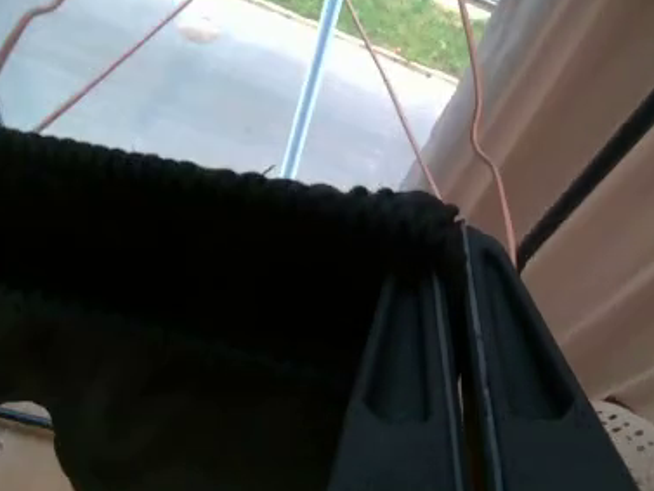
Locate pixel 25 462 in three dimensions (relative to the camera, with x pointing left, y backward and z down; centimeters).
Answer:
(57.5, -114.4, 42.0)

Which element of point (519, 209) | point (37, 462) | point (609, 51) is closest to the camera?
point (609, 51)

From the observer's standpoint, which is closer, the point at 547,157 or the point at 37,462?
the point at 547,157

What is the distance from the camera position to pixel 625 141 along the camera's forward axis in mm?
466

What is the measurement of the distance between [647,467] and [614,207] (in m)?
0.802

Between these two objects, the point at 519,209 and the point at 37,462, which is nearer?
the point at 519,209

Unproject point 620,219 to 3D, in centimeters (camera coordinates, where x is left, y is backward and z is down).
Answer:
(-42.4, -76.2, -3.9)

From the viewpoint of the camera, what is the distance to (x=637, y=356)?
1017 millimetres

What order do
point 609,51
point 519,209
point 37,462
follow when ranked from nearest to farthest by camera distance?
point 609,51, point 519,209, point 37,462

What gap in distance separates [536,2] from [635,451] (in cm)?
108.9

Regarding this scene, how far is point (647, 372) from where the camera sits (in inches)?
39.59

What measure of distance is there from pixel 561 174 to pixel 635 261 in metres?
0.223

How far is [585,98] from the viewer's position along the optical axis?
645 mm

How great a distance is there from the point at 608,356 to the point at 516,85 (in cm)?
67.7

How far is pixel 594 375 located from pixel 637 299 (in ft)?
0.954

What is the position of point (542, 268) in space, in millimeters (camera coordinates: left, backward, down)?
(-349, -871, 36)

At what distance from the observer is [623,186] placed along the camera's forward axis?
0.712 metres

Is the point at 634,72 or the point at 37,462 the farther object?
the point at 37,462

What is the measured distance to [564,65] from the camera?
62.1 cm

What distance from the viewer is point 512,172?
0.758m

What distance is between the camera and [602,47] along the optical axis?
59.6 centimetres

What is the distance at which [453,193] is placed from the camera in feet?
2.610

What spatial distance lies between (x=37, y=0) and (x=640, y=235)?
105.4 centimetres
